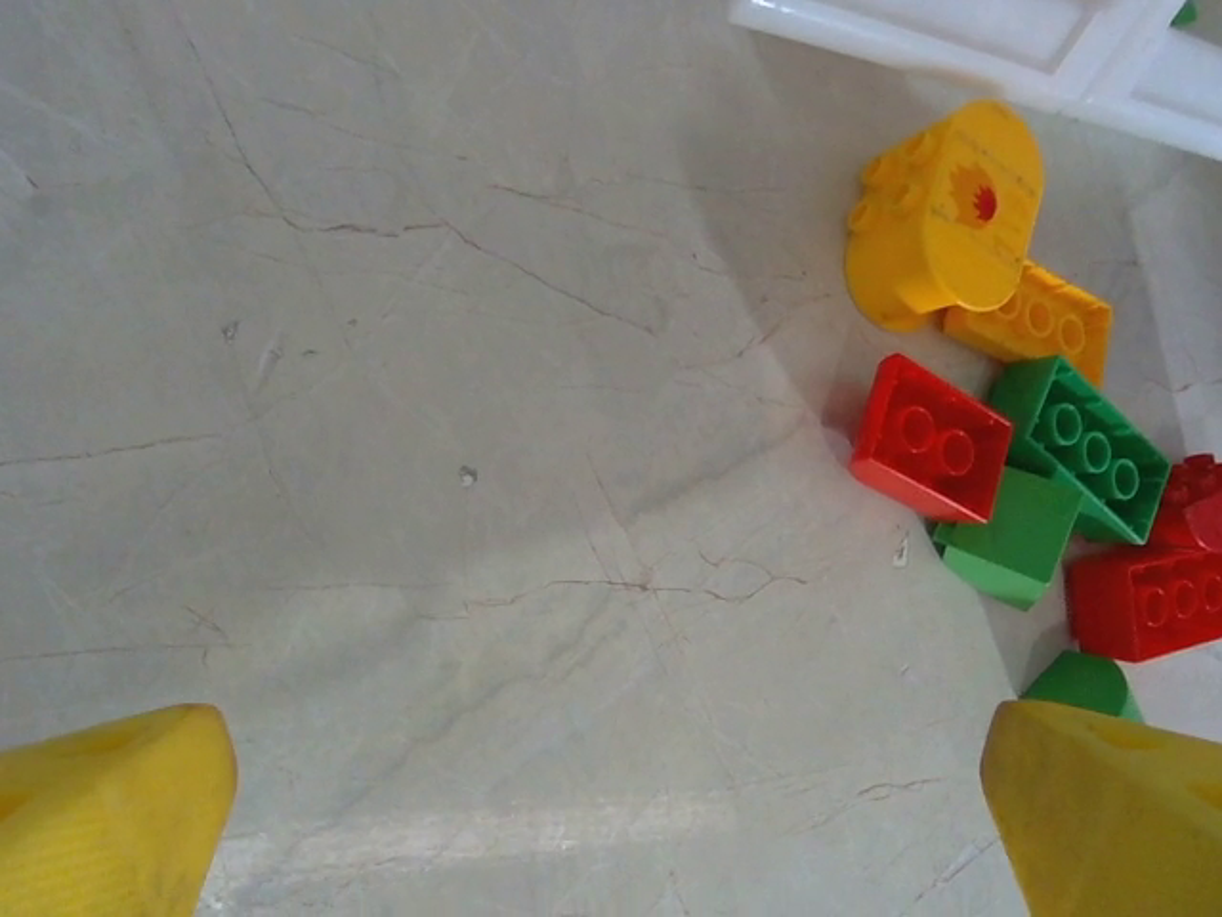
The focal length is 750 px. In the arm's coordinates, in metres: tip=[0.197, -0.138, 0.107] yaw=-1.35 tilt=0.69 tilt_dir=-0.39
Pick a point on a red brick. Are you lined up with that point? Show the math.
Red brick: pixel (928, 436)
Where the gripper would land, going straight down: (439, 646)
Error right in the image ≈ 0.130 m
Error up in the image ≈ 0.051 m
Image right, in the arm's axes = (cos(yaw), sin(yaw)) = (cos(-1.35), sin(-1.35)) = (0.219, -0.976)
Image up, in the arm's axes = (-sin(yaw), cos(yaw)) = (0.976, 0.219)
Move = error right × image right + error up × image up = 0.130 × (0.219, -0.976) + 0.051 × (0.976, 0.219) = (0.078, -0.116) m
New position = tip + move = (0.197, -0.138) + (0.078, -0.116) = (0.275, -0.254) m
Length of the move = √(0.078² + (-0.116)²) = 0.140 m
Lined up (within 0.02 m)? 0.140 ≥ 0.02, so no
